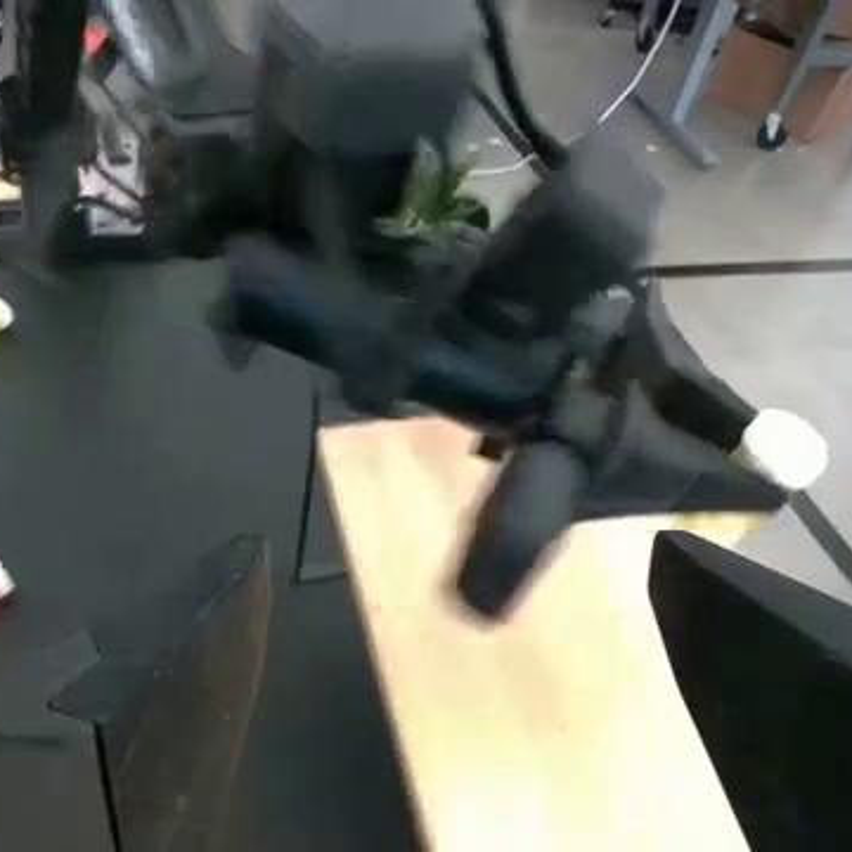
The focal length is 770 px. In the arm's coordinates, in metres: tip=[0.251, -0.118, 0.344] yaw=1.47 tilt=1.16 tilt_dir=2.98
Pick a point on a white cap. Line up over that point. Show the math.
White cap: pixel (784, 448)
Going straight down, the gripper lands: below the image
Gap right in the image ≈ 0.142 m
Gap up in the image ≈ 0.123 m
Image right, in the arm's axes = (cos(yaw), sin(yaw)) = (cos(1.47), sin(1.47)) = (0.101, 0.995)
Image up, in the arm's axes = (-sin(yaw), cos(yaw)) = (-0.995, 0.101)
Move = gap right × image right + gap up × image up = 0.142 × (0.101, 0.995) + 0.123 × (-0.995, 0.101) = (-0.108, 0.154) m
New position = tip + move = (0.251, -0.118) + (-0.108, 0.154) = (0.143, 0.036) m
Length of the move = √((-0.108)² + 0.154²) = 0.188 m
Lined up before moving (within 0.02 m)? 0.188 ≥ 0.02, so no
